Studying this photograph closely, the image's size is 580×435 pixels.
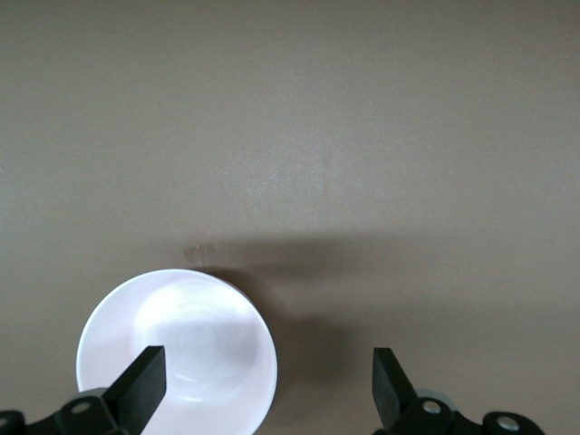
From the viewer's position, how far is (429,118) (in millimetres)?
246

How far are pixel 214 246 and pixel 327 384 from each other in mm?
127

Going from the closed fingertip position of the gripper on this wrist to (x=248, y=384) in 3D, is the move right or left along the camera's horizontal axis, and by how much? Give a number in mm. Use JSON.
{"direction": "left", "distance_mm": 20}

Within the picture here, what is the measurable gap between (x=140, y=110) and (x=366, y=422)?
0.274 metres

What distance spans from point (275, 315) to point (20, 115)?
232 mm

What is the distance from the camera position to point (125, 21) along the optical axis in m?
0.248

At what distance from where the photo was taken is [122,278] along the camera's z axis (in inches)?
9.84

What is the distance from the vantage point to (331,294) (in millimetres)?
248

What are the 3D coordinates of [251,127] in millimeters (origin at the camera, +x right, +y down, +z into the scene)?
(-29, -66, 248)

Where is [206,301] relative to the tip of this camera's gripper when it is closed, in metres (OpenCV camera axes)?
(-0.050, -0.006, 0.082)

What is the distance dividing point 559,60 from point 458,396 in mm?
247

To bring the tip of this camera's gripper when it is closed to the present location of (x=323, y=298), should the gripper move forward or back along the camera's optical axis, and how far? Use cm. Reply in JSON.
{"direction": "forward", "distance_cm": 8.4}

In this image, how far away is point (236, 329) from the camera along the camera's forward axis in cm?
24.7

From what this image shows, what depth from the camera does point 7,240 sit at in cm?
25.0

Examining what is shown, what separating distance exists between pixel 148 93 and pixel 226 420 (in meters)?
0.230

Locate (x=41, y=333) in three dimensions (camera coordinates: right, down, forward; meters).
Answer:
(-0.181, 0.080, 0.250)

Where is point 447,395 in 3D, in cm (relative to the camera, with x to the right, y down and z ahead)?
(10.9, 12.3, 24.6)

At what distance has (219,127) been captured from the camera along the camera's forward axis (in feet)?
0.814

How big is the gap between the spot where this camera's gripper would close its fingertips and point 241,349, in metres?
0.091

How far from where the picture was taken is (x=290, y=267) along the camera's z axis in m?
0.248

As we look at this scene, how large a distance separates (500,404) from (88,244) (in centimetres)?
31.4

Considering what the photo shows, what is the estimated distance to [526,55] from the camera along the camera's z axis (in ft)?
0.802
